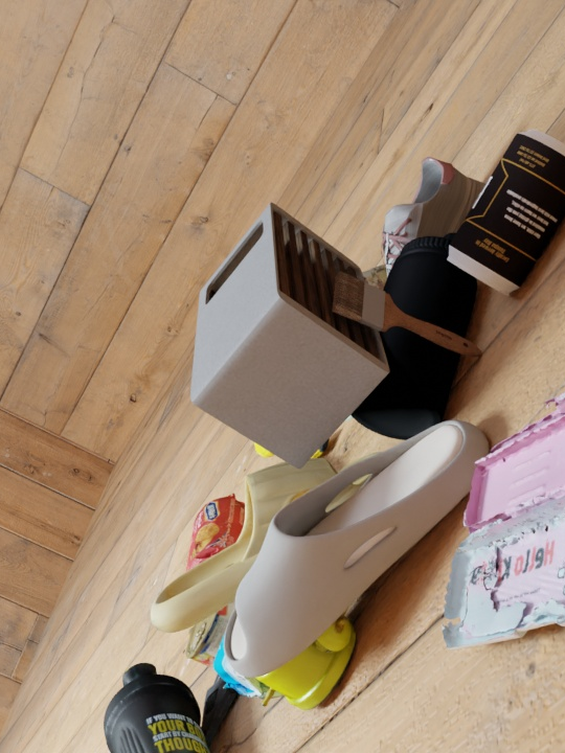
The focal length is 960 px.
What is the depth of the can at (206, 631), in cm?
108.1
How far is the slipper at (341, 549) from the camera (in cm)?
74.0
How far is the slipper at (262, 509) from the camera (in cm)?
85.8
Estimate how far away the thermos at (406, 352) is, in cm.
88.5
